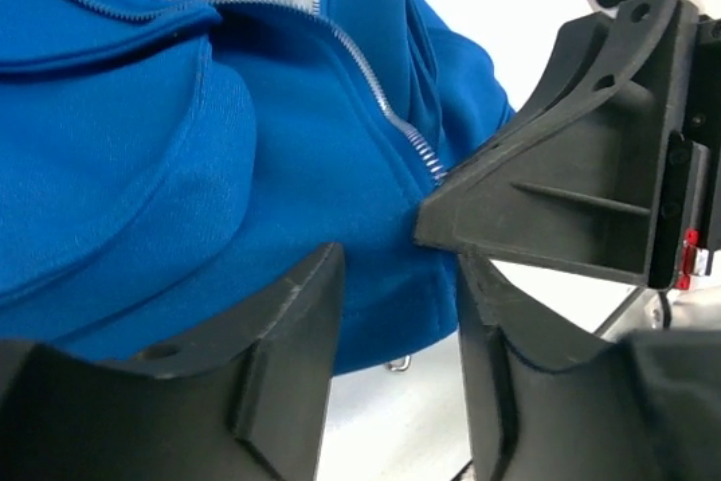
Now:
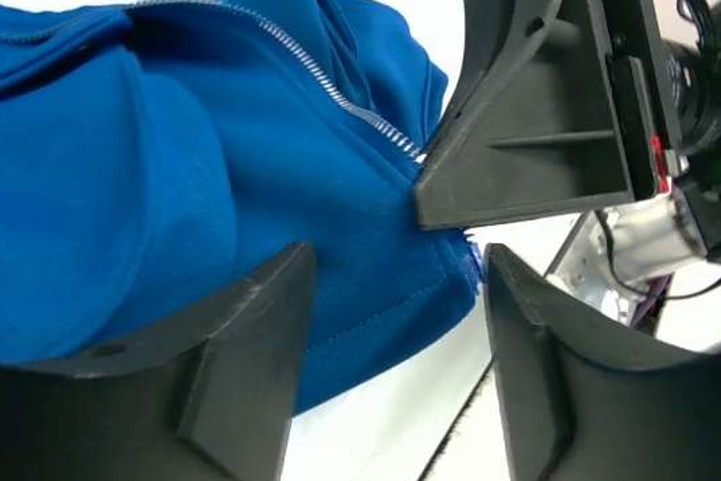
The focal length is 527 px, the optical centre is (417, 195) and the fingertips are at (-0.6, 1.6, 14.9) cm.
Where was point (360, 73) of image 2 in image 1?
[436, 98]
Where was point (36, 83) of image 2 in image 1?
[130, 60]
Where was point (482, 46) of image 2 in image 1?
[554, 84]
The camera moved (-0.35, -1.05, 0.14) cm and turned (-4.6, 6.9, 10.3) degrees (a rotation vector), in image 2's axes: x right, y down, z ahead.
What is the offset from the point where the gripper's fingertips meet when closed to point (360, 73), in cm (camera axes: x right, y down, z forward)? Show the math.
In image 1: (436, 98)
Lens distortion: small
Corrected for the turn = (436, 98) rotated by (4.6, -6.9, -10.3) degrees = (351, 57)
Disparity in y = 57 - 73 = -16 px
Pixels from centre = 57 - 195 = -138 px
Depth = (focal length · move down - pixels from centre · move ahead) / disparity = (527 · (-1.05) - (-138) · 0.14) / (-16) = (-553.35 - (-19.32)) / (-16) = -534.03 / (-16) = 33.4 cm
Right of the camera = (x - centre x) · depth / focal length = (360 - 417) · 33.4 / 527 = -3.6 cm
Down from the camera = (y - centre y) · depth / focal length = (73 - 195) · 33.4 / 527 = -7.7 cm
Offset = (right, down, depth) - fingertips = (-3.6, -7.7, 33.4) - (-0.6, 1.6, 14.9) = (-3.0, -9.3, 18.5) cm
Between the fingers? no
